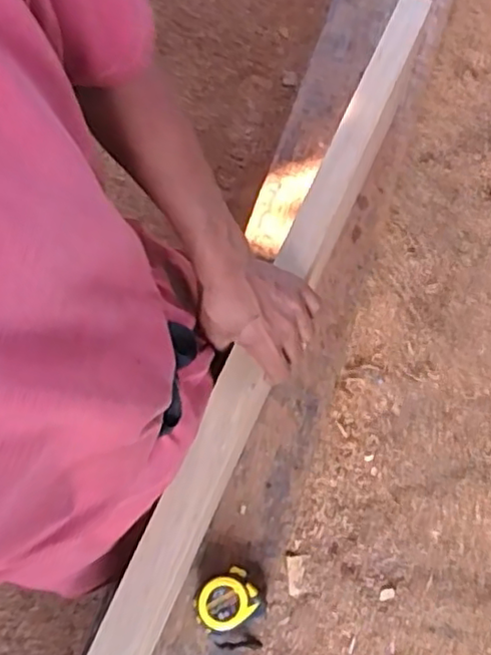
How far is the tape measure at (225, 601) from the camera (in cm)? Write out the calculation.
Endpoints: (196, 618), (257, 586)
Actual size ≈ 7.7 cm
Size in pixels = sqrt((257 - 196)^2 + (618 - 586)^2) = 69 px
Focal length ≈ 640 px
Distance = focal length * actual size / size in pixels = 640 * 7.7 / 69 = 71.4 cm
